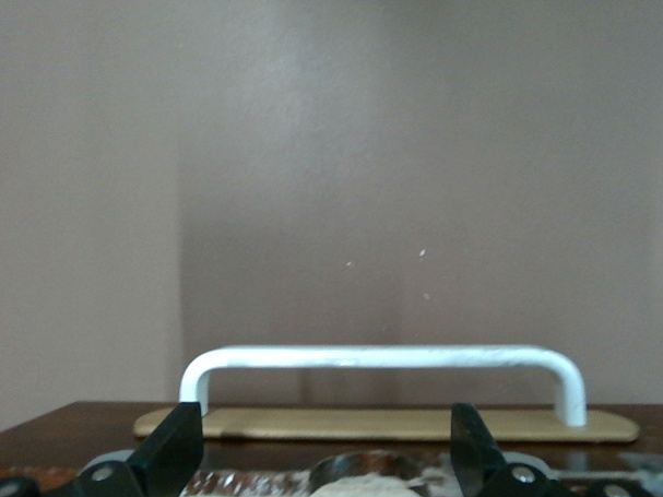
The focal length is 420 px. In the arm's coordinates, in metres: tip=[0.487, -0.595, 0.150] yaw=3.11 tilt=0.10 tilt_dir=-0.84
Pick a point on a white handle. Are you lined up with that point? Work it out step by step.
White handle: pixel (571, 404)
Where the gripper would land: (333, 407)
Gap right in the image: about 0.106 m
Gap up in the image: about -0.002 m
Image right, in the arm's axes = (cos(yaw), sin(yaw)) = (cos(3.11), sin(3.11)) = (-1.000, 0.032)
Image up, in the arm's axes = (-sin(yaw), cos(yaw)) = (-0.032, -1.000)
Move = gap right * image right + gap up * image up = 0.106 * (-1.000, 0.032) + (-0.002) * (-0.032, -1.000) = (-0.106, 0.005) m
Goal = tip + move = (0.487, -0.595) + (-0.106, 0.005) = (0.381, -0.590) m
Distance to move = sqrt((-0.106)^2 + 0.005^2) = 0.106 m
Lined up (within 0.02 m)? 0.106 >= 0.02, so no
